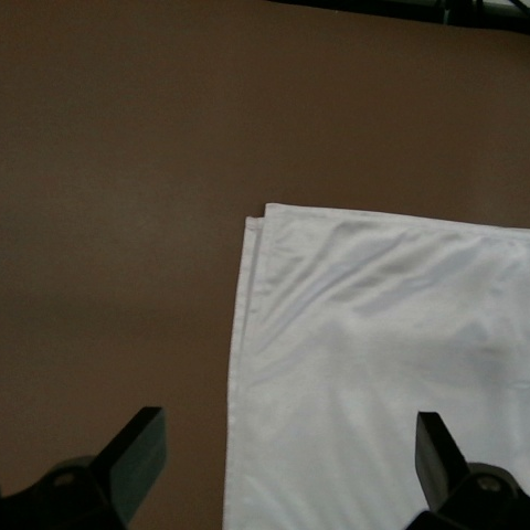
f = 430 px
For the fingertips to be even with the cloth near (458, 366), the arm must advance 0.253 m.
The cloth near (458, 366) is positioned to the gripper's right.
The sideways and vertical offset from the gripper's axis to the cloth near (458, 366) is 0.148 m to the right and 0.055 m down.
